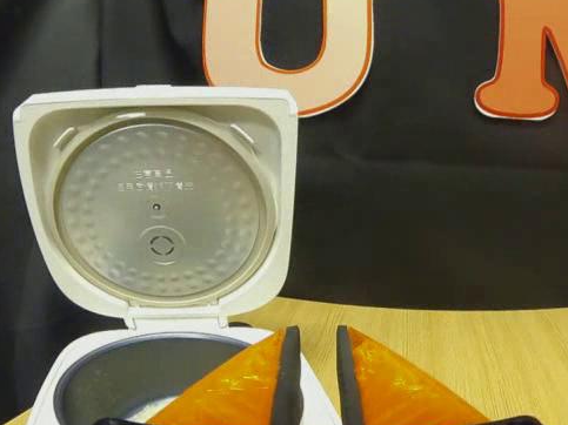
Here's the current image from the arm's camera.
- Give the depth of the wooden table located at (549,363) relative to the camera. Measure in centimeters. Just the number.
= 42.8
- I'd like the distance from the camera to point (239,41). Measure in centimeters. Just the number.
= 54.6
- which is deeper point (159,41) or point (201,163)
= point (159,41)
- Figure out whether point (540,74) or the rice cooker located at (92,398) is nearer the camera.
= rice cooker located at (92,398)
